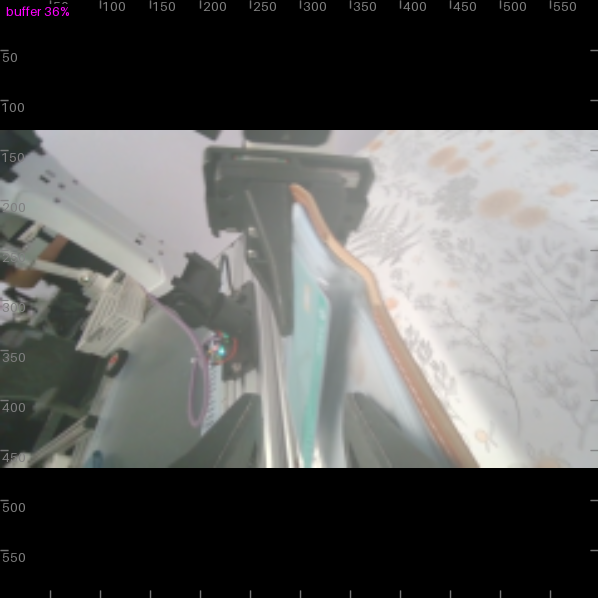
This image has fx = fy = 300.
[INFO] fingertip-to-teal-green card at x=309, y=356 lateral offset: 0.1 cm right.
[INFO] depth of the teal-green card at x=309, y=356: 11.9 cm.
